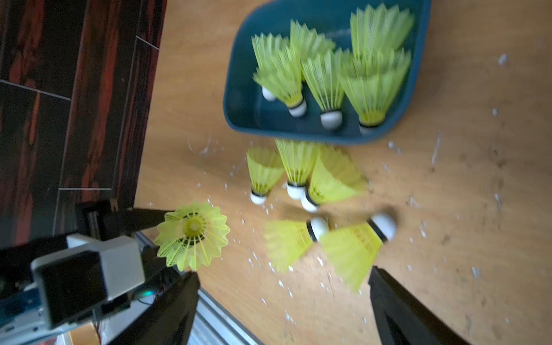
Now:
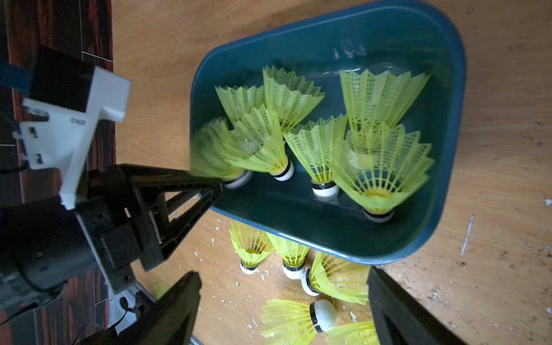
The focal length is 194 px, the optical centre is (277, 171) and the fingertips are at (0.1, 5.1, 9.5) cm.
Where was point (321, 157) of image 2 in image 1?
[330, 80]
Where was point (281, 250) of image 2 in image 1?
[287, 165]
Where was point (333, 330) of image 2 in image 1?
[327, 237]
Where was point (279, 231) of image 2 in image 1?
[289, 133]
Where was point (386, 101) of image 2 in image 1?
[381, 30]
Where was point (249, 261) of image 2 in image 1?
[260, 184]
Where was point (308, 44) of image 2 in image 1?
[328, 2]
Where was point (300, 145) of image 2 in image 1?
[315, 68]
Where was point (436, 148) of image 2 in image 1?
[412, 49]
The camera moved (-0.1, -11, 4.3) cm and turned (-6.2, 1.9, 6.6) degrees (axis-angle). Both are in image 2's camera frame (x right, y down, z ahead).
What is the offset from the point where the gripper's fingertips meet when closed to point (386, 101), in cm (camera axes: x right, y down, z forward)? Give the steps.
In image 1: (381, 30)
Lens distortion: small, but non-square pixels can throw off triangulation
Depth ≈ 13.8 cm
Right of the camera ≈ 7.8 cm
Down from the camera ≈ -4.7 cm
From the fingertips = (right, down, depth) − fingertips = (7.8, -4.7, 13.8) − (0.1, 5.1, 9.5) = (7.7, -9.8, 4.3) cm
Is that point where the fingertips would close? no
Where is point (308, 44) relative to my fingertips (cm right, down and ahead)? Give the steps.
In image 1: (328, 2)
Lens distortion: small, but non-square pixels can throw off triangulation
Depth ≈ 16.7 cm
Right of the camera ≈ 2.7 cm
Down from the camera ≈ -10.2 cm
From the fingertips = (right, down, depth) − fingertips = (2.7, -10.2, 16.7) − (0.1, 5.1, 9.5) = (2.6, -15.3, 7.2) cm
Is that point where the fingertips would close? no
